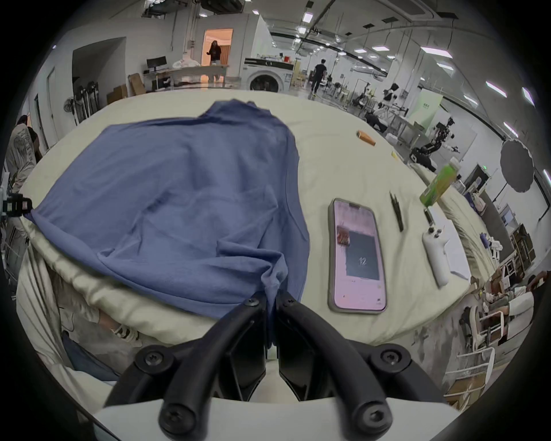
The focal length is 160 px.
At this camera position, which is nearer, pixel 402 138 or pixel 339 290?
pixel 339 290

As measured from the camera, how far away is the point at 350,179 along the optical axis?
31.1cm

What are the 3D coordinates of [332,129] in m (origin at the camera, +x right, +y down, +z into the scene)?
(0.205, -0.334, 0.511)

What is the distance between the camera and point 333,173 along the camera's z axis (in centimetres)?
31.1

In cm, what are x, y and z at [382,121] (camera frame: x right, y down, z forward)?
(290.8, -271.0, 326.9)

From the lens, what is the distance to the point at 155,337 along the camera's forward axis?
11.0cm

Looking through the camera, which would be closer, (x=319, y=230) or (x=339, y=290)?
(x=339, y=290)

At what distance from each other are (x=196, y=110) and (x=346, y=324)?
0.68 m

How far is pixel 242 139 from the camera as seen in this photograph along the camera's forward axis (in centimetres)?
31.2

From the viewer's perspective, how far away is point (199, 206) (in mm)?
199

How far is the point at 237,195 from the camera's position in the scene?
220mm

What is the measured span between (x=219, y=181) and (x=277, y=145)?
14.8cm

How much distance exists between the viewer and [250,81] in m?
1.45

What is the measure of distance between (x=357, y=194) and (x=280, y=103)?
607 mm

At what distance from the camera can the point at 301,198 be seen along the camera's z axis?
0.25m

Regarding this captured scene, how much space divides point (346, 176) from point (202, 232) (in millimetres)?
291

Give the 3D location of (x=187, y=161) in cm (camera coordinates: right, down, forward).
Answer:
(-15.6, -10.5, 25.0)

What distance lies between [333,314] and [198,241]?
0.15 m

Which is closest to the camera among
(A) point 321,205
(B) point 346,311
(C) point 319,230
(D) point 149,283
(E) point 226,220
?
(D) point 149,283

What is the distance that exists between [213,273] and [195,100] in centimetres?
78.0

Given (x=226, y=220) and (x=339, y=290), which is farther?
(x=226, y=220)

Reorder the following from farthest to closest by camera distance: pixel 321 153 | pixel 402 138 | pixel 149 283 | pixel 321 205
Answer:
pixel 402 138, pixel 321 153, pixel 321 205, pixel 149 283

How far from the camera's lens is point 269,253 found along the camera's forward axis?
4.92 inches
